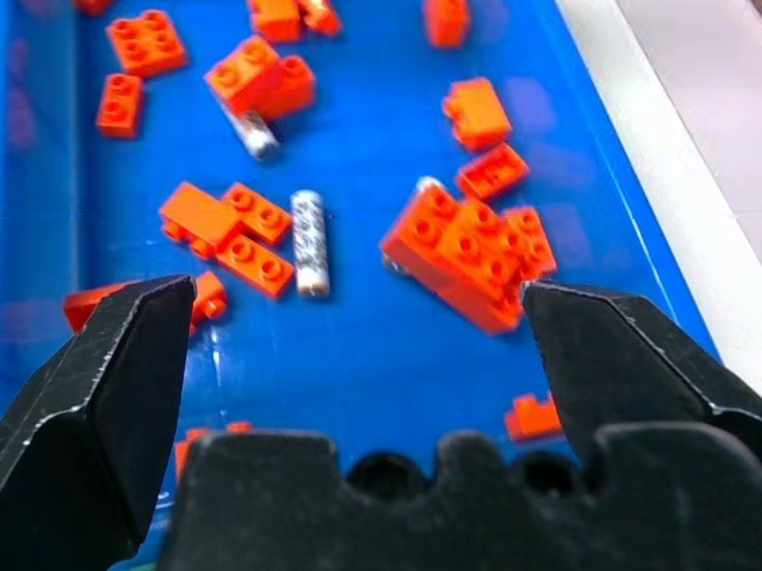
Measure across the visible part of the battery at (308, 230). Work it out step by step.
Physical span ≈ 4.9 cm
Endpoints: (306, 190), (314, 298)
Span in the image = √((314 - 306)² + (298 - 190)²) = 108 px
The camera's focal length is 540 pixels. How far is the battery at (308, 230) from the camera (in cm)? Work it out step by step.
Depth = focal length × physical span / span in the image = 540 × 4.9 / 108 = 24.5 cm
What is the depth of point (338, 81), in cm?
28.0
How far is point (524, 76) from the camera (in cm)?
24.5
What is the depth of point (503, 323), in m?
0.21
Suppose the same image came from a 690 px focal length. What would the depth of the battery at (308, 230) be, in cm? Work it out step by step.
Depth = focal length × physical span / span in the image = 690 × 4.9 / 108 = 31.3 cm
